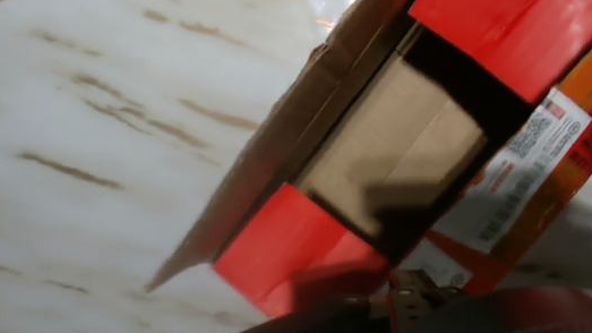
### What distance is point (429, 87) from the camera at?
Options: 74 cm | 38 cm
38 cm

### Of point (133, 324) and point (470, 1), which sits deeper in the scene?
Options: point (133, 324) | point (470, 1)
point (133, 324)

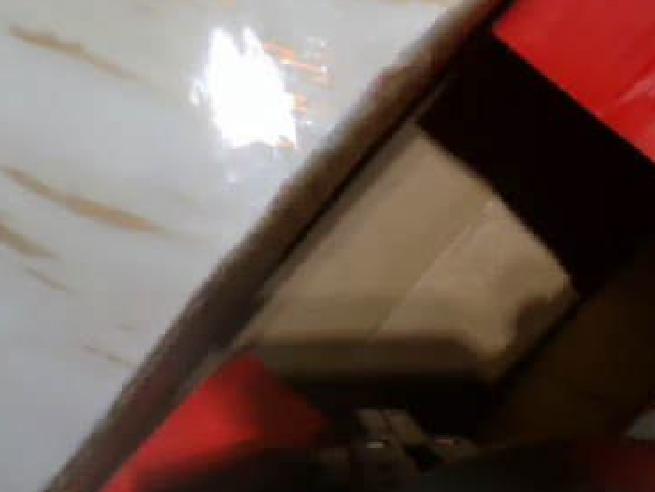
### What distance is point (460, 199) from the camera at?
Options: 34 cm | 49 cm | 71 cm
34 cm

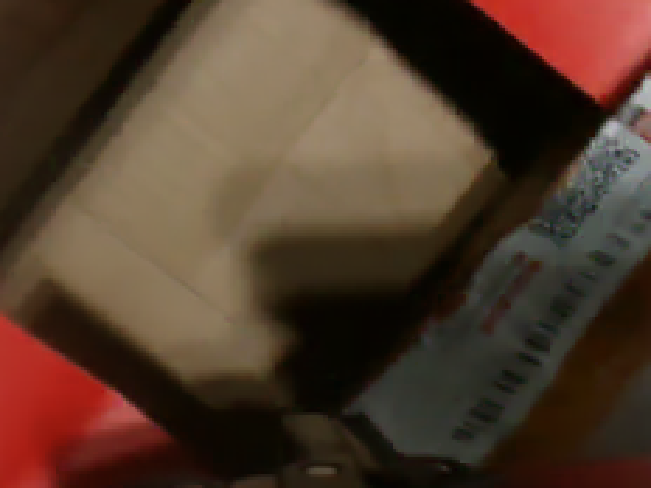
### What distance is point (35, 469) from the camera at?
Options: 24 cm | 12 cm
24 cm

